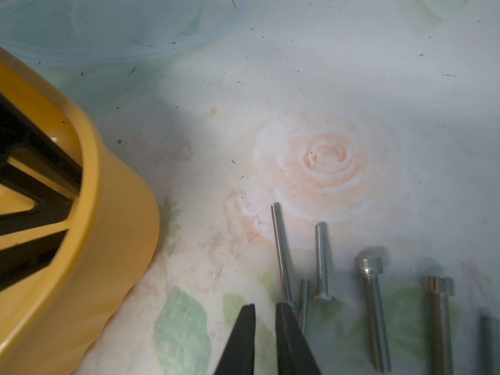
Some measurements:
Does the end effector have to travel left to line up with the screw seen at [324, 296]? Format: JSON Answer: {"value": false}
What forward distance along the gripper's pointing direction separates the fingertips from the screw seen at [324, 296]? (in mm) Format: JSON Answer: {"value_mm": 16}
